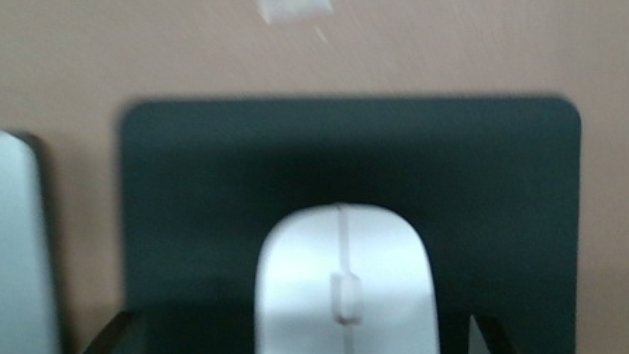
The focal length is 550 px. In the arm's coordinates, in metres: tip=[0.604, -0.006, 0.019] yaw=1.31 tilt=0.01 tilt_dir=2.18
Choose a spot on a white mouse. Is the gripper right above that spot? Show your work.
White mouse: at (347, 347)
Going straight down, the gripper lands at: (313, 300)
Error right in the picture ≈ 0.012 m
Error up in the picture ≈ -0.014 m
Picture right, in the arm's axes = (cos(yaw), sin(yaw)) = (cos(1.31), sin(1.31)) = (0.258, 0.966)
Picture up, in the arm's axes = (-sin(yaw), cos(yaw)) = (-0.966, 0.258)
Move = error right · picture right + error up · picture up = 0.012 · (0.258, 0.966) + (-0.014) · (-0.966, 0.258) = (0.017, 0.008) m
Goal = tip + move = (0.604, -0.006) + (0.017, 0.008) = (0.621, 0.002) m
Distance to move = √(0.017² + 0.008²) = 0.019 m
Lined up (within 0.02 m)? 0.019 < 0.02, so yes
